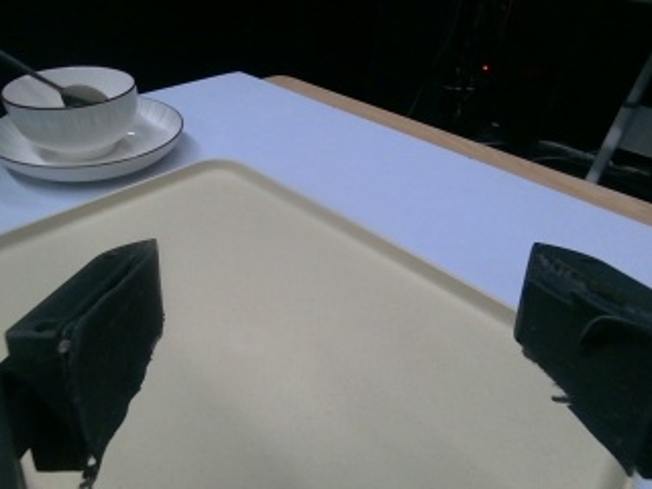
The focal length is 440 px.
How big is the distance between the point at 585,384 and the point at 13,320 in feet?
0.97

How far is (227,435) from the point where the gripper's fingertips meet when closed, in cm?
14.5

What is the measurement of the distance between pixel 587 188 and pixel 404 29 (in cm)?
134.8

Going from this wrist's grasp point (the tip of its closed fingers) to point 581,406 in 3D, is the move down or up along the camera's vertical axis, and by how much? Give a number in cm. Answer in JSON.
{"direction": "down", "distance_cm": 2.1}

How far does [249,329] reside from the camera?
10.74 inches

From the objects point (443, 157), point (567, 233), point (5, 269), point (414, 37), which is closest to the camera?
point (5, 269)

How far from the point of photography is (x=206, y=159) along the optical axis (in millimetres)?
421

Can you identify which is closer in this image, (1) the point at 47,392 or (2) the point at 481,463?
(1) the point at 47,392

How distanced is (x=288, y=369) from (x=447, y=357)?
0.10 metres

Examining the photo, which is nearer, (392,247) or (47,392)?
(47,392)

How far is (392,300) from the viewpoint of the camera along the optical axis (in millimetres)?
306

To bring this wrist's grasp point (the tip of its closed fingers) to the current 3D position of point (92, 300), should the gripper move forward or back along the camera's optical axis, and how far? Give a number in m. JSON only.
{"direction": "back", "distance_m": 0.047}

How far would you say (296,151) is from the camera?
48.2 cm

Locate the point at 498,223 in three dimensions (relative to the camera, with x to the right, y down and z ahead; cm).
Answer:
(15.2, -1.9, 40.4)

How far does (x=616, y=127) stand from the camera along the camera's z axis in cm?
159.2

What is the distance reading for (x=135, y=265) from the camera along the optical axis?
0.08 meters

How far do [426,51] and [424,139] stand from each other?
53.35 inches

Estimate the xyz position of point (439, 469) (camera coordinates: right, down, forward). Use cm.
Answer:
(5.4, 10.8, 21.5)

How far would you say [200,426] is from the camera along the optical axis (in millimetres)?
218

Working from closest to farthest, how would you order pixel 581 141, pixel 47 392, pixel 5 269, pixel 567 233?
pixel 47 392 → pixel 5 269 → pixel 567 233 → pixel 581 141

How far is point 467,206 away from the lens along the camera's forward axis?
423 millimetres

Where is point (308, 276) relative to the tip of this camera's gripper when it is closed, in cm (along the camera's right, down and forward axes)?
(-1.4, 1.6, 20.5)

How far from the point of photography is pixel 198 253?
0.32 m

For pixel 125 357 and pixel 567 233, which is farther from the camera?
pixel 567 233

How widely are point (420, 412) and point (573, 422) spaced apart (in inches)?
3.19

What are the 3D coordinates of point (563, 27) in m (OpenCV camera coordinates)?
(0.887, -0.815, 1.715)

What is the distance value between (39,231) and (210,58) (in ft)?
2.19
